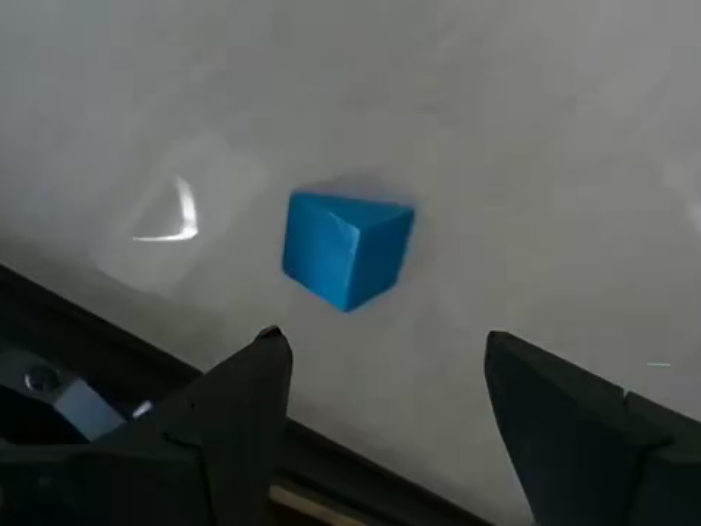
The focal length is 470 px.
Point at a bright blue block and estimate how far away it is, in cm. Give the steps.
Position in the image: (346, 249)
Edges: (284, 245), (401, 261)
Size in pixels = √((401 - 284)² + (261 - 245)²) = 118 px
Actual size ≈ 4.2 cm
Distance = focal length × actual size / size in pixels = 470 × 4.2 / 118 = 16.7 cm
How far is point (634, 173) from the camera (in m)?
0.164
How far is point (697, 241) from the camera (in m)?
0.184
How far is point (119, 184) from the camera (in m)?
0.150
